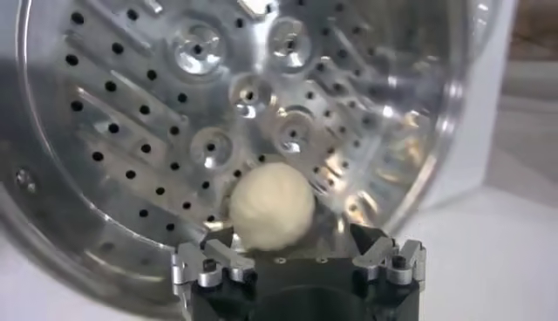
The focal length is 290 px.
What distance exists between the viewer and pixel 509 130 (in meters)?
0.90

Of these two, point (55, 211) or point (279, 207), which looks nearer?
point (55, 211)

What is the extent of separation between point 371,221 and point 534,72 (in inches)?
49.20

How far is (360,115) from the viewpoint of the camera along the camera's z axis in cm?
27.2

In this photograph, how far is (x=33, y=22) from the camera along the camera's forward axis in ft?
0.52

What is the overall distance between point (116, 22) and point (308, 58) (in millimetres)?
139

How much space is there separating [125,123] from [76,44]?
53mm

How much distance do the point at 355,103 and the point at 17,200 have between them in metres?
0.25

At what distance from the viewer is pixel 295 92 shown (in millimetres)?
242

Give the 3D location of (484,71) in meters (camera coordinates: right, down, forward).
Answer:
(0.378, -0.176, 0.529)

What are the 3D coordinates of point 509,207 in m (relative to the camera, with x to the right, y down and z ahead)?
(0.471, 0.085, 0.586)

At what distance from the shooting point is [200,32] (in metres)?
0.20

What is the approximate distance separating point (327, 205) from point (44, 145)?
22.2cm

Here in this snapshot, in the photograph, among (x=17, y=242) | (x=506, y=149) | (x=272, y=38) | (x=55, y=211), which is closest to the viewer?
(x=17, y=242)

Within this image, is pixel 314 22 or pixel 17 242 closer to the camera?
pixel 17 242

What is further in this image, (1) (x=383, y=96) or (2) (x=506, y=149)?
(2) (x=506, y=149)

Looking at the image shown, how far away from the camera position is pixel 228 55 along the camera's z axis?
21.2 cm

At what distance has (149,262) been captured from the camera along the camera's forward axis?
0.21 meters

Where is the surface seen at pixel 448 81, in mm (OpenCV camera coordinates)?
(130, -65, 221)

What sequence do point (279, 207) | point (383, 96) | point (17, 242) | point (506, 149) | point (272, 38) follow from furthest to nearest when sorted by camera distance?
1. point (506, 149)
2. point (383, 96)
3. point (279, 207)
4. point (272, 38)
5. point (17, 242)

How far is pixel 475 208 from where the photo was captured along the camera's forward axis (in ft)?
1.93

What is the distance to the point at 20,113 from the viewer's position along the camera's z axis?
0.16 m

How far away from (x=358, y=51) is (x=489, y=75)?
0.44 meters
